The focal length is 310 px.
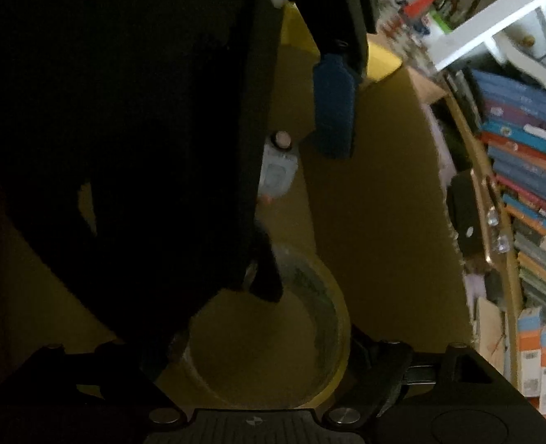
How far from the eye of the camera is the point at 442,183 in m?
0.145

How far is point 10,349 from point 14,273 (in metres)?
0.043

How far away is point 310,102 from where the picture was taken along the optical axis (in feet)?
0.619

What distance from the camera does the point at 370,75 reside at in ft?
0.543

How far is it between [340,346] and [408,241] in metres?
0.085

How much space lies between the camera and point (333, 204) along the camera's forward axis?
8.57 inches

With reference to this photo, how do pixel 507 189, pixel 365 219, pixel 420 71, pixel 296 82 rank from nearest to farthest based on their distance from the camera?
pixel 296 82
pixel 365 219
pixel 420 71
pixel 507 189

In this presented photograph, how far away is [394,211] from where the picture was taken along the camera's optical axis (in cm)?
17.0

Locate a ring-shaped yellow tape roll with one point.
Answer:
[333,317]

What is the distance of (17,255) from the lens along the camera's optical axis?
0.128 metres

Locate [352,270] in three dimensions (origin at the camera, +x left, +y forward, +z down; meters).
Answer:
(-0.053, 0.200, 0.032)

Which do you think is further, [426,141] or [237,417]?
[426,141]

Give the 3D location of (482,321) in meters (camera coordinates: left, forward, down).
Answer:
(-0.302, 0.348, 0.132)

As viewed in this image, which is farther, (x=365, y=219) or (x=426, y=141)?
(x=365, y=219)

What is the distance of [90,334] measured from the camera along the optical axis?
14.1 cm

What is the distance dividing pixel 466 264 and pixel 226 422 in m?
0.386

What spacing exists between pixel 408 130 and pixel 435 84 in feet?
1.145

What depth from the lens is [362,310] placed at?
18.8 centimetres
